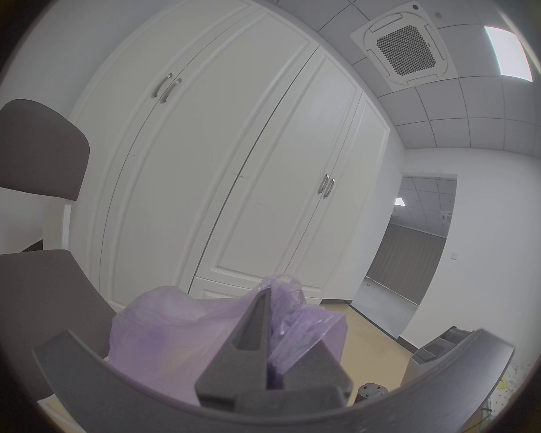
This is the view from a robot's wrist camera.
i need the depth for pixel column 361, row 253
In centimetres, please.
192.0 cm
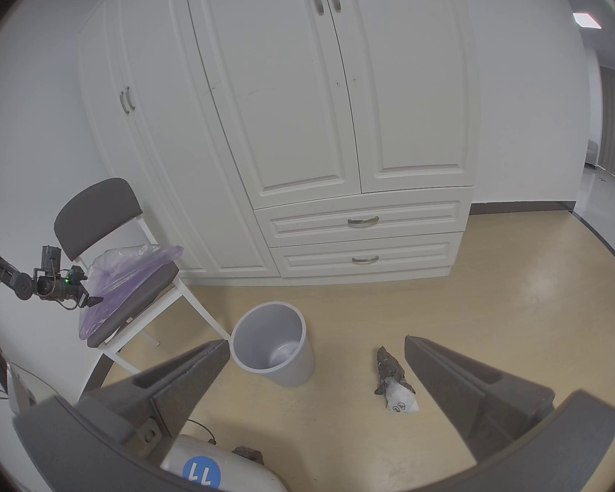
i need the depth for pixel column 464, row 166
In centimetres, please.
47.0 cm
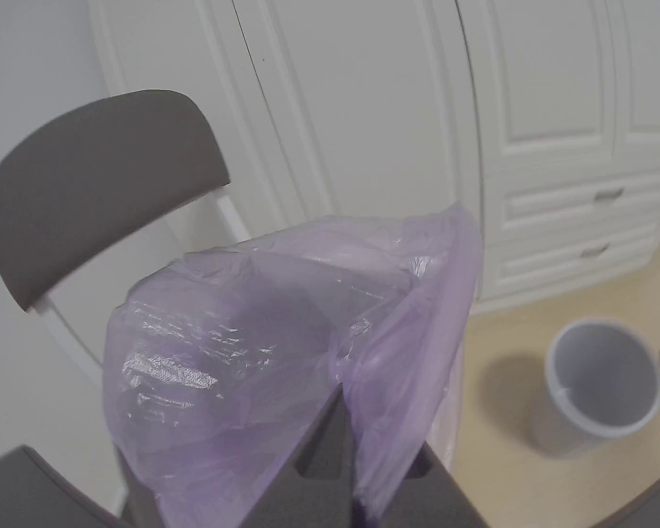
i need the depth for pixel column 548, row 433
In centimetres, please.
28.7 cm
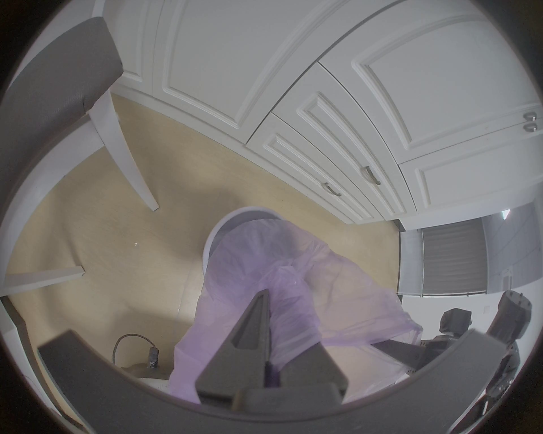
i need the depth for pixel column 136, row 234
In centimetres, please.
34.4 cm
